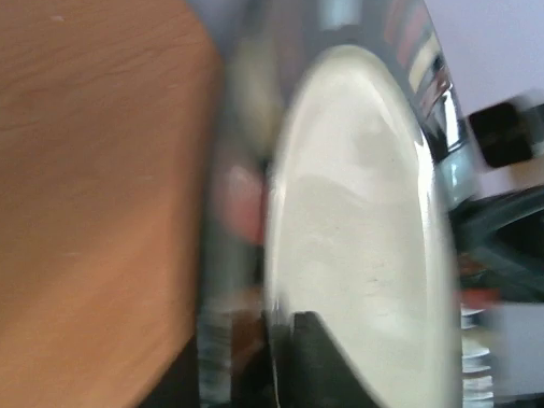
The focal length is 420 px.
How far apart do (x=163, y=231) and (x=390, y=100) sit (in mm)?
260

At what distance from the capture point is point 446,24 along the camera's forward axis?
1.674 feet

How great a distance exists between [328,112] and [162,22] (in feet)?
1.399

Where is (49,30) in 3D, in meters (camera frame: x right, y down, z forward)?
(-0.197, -0.153, 0.354)

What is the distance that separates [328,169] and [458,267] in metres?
0.141

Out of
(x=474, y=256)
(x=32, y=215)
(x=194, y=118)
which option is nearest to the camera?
(x=474, y=256)

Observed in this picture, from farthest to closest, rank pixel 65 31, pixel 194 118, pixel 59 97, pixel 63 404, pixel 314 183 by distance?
pixel 194 118, pixel 65 31, pixel 59 97, pixel 63 404, pixel 314 183

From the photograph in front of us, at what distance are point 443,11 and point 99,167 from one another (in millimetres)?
436

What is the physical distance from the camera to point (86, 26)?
1.274 ft

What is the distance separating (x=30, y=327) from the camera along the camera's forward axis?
261mm

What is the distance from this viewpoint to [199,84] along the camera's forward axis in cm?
49.3

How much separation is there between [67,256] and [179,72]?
0.856 feet

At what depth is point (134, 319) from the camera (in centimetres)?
32.0

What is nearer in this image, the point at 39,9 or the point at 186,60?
the point at 39,9

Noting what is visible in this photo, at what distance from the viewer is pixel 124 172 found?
1.186 ft

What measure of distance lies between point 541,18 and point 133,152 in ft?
1.553

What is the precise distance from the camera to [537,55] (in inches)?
19.68

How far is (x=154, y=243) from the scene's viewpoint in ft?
1.179

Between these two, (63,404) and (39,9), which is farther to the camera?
(39,9)

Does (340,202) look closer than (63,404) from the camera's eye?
Yes

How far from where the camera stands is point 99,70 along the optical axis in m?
0.381

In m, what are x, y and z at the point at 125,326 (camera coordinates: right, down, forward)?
(-0.109, 0.091, 0.312)

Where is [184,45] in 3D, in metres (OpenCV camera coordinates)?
(-0.107, -0.193, 0.499)
